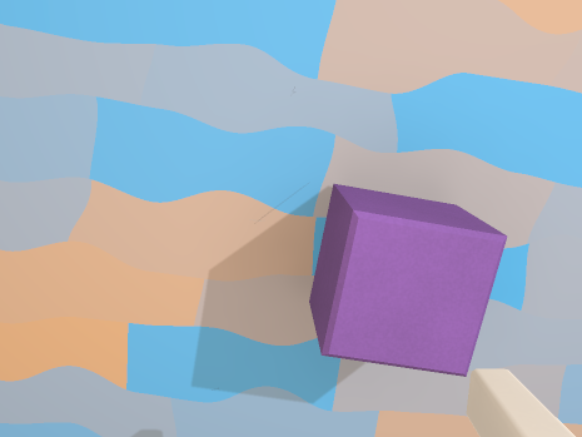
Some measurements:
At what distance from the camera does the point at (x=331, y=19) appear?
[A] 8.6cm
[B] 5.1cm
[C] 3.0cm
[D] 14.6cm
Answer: D
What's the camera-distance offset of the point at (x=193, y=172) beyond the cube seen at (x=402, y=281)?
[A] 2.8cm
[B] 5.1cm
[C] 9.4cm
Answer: A
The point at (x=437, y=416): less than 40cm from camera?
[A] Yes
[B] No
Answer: A
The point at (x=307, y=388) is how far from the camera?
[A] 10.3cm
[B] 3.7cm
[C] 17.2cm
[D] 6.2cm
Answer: C
